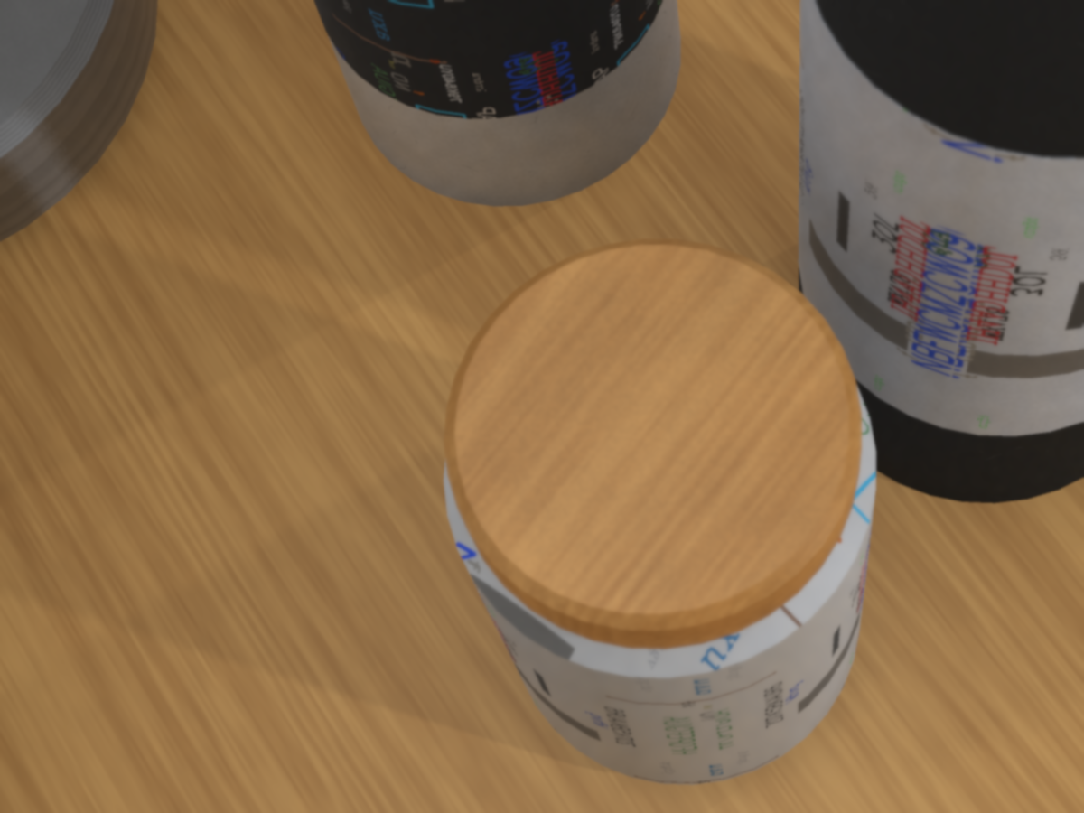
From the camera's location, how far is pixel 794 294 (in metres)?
0.328

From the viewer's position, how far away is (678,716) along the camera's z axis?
1.160 feet

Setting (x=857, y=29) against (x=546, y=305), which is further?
(x=546, y=305)

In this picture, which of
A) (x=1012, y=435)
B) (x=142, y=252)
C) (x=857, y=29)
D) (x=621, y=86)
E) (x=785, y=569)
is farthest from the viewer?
(x=142, y=252)

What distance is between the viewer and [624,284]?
13.06 inches

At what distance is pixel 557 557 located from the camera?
31.7 cm

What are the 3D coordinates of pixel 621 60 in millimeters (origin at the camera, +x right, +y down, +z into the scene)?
(16, -71, 429)

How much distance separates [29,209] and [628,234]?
134mm

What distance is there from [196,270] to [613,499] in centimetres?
17.9

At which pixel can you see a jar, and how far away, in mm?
[665, 505], 318 mm

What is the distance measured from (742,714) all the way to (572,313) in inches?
3.17

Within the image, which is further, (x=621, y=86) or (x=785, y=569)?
(x=621, y=86)

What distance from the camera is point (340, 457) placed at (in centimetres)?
44.8

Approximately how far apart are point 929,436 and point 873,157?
98 mm

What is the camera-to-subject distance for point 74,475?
0.454 meters

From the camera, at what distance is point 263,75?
0.485m

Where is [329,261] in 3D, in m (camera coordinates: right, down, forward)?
(-0.047, -0.032, 0.466)

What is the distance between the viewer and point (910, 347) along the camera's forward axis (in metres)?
0.367
